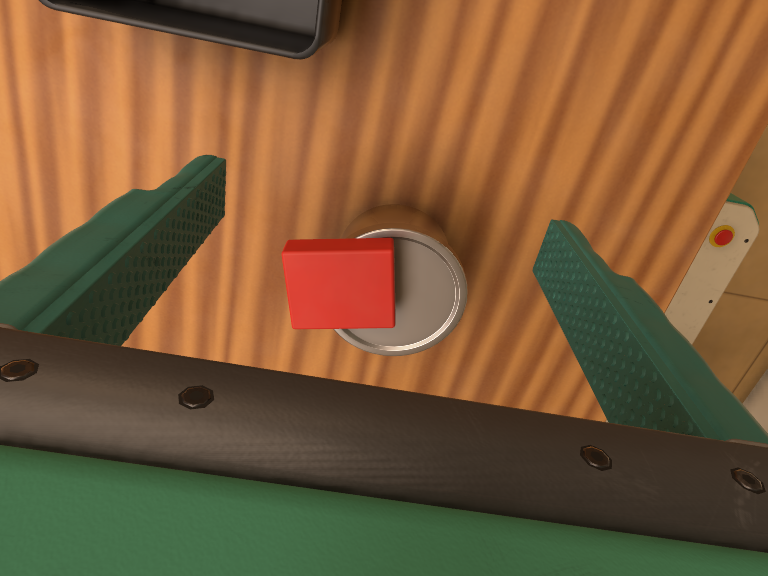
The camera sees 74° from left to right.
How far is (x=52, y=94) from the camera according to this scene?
1.001 ft

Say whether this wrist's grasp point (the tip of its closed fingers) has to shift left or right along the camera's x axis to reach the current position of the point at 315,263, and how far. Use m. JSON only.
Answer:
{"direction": "left", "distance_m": 0.038}

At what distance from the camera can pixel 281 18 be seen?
280mm

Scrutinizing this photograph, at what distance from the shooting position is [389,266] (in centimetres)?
27.3

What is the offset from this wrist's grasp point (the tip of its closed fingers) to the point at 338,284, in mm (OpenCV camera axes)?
(-26, 27, 73)

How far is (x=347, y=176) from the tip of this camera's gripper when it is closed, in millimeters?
130

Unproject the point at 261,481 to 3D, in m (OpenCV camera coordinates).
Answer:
(-0.015, 0.024, 0.064)

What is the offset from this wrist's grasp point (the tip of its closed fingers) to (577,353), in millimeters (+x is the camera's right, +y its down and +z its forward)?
(60, 49, -43)

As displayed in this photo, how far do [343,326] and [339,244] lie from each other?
4.8 cm

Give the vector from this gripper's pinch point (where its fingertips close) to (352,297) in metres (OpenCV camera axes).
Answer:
(-0.019, 0.034, 0.077)

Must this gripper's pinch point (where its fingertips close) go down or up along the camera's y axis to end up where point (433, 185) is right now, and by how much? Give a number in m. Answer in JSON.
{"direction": "up", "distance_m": 0.037}

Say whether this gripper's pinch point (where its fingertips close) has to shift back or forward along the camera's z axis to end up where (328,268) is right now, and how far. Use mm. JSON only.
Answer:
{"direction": "forward", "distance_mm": 68}

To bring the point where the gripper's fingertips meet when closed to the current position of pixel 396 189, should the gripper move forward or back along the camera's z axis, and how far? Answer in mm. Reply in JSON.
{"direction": "forward", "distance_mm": 124}

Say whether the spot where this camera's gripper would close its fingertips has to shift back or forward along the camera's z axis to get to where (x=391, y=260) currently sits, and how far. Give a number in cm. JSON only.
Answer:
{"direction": "forward", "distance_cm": 6.5}

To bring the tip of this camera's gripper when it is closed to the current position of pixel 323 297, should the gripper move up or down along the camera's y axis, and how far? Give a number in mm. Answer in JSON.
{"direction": "down", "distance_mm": 34}

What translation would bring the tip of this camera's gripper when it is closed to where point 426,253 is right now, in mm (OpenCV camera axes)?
(23, 9, 85)

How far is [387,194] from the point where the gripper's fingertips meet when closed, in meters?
0.13

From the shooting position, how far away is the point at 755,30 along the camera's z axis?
0.28m

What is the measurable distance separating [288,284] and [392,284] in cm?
5.7

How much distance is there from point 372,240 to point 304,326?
6.3 centimetres
